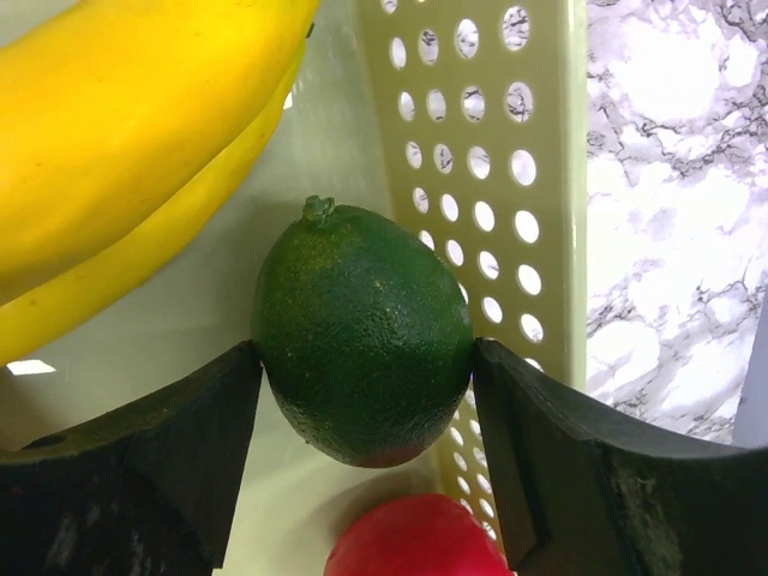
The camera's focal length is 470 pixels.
> How much jaw opening does the green fruit require?
0.07 metres
> What distance separates the banana seen at 124,95 from the green fruit seen at 361,329?
About 0.07 metres.
> What's nearer the camera in this picture, the green fruit or the banana seen at 124,95?
That's the banana.
